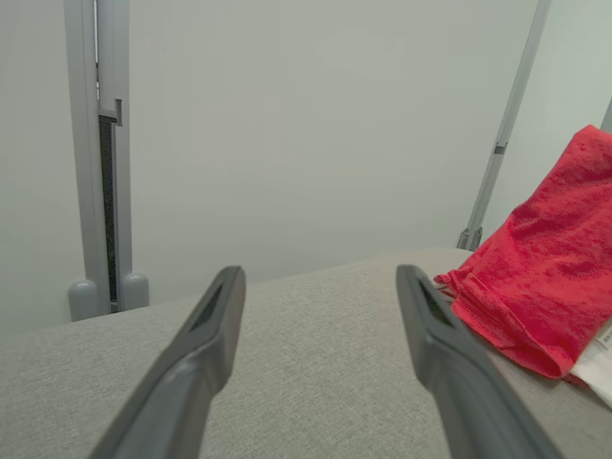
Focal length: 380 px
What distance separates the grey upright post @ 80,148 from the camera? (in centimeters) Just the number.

52.4

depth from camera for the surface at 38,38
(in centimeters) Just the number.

46.0

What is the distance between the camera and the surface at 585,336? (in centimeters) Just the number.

28.3

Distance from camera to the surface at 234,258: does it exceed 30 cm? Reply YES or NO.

YES

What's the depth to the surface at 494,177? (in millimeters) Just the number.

1154

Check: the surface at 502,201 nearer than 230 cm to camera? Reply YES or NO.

YES

